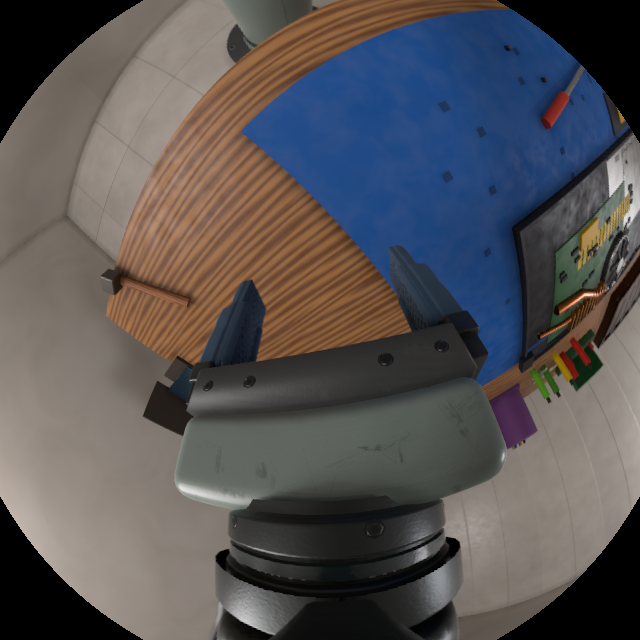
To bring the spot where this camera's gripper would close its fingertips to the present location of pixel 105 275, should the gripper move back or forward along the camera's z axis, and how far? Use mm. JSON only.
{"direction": "forward", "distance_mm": 155}

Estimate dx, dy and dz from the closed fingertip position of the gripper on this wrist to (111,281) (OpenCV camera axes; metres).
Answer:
(-0.441, -0.052, 0.160)

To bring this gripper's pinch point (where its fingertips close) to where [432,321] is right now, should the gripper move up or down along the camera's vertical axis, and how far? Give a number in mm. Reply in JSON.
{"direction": "down", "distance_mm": 29}

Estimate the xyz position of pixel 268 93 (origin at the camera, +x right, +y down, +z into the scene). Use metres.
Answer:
(-0.071, -0.313, 0.182)

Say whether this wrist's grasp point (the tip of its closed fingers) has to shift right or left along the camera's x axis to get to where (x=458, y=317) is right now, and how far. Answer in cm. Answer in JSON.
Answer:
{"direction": "right", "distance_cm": 5.2}

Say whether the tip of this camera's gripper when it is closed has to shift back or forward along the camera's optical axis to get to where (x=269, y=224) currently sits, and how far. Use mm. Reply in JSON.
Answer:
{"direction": "forward", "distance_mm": 171}

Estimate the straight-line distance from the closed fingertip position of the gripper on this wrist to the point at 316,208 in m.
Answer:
0.212

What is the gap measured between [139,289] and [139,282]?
0.015 metres

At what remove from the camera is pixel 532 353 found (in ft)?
1.755

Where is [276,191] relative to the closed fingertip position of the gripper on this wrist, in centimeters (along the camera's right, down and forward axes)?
(-6.7, -16.4, 13.6)

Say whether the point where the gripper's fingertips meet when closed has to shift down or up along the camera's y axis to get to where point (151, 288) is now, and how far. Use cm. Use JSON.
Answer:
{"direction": "up", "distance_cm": 3.8}

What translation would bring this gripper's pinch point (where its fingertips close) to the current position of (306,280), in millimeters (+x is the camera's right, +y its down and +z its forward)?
(-26, -43, 243)

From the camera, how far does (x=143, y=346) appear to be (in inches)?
39.64

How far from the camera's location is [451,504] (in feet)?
3.925

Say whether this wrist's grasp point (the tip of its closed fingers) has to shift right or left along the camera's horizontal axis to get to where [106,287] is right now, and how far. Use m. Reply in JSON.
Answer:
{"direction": "left", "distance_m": 0.471}

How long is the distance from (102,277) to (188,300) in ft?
0.738

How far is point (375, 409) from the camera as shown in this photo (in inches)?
1.97

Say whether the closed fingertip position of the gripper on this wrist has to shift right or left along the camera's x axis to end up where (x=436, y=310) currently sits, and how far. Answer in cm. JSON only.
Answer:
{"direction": "right", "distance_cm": 4.7}

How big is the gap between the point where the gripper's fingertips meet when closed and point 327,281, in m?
0.249
